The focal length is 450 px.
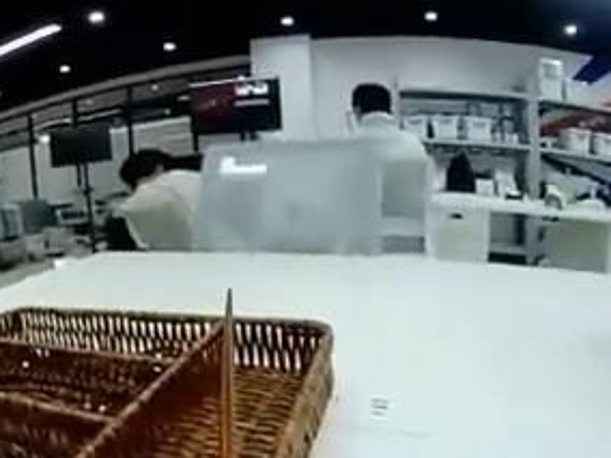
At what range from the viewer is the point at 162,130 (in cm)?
543.2

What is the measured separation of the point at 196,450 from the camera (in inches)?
10.07

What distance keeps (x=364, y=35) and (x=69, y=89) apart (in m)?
3.705

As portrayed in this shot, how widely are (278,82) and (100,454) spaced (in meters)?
2.919

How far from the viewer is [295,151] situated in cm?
107.3

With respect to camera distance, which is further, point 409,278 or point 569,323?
point 409,278

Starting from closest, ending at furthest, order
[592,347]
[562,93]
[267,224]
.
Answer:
[592,347], [267,224], [562,93]

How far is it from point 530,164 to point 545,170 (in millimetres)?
205

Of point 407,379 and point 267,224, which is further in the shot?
point 267,224

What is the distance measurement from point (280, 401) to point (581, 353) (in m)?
0.361

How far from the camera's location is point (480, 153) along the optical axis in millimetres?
4841

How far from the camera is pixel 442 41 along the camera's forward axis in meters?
4.867

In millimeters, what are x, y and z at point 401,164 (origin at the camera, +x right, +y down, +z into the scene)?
(450, -311, 2099)

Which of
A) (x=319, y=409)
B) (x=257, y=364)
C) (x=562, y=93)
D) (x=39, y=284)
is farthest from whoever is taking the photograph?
(x=562, y=93)

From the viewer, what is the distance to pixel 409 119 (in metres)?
4.917

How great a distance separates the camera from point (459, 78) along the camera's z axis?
4.866 metres

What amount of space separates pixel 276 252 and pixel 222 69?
196.47 inches

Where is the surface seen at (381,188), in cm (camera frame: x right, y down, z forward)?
(16.7, -9.2, 98.6)

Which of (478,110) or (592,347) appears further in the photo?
(478,110)

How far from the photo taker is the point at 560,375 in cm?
39.3

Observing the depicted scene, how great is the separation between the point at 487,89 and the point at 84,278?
16.520 ft

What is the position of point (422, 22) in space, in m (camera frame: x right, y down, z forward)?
(1.399, -2.392, 4.737)

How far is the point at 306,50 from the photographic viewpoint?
5170 mm
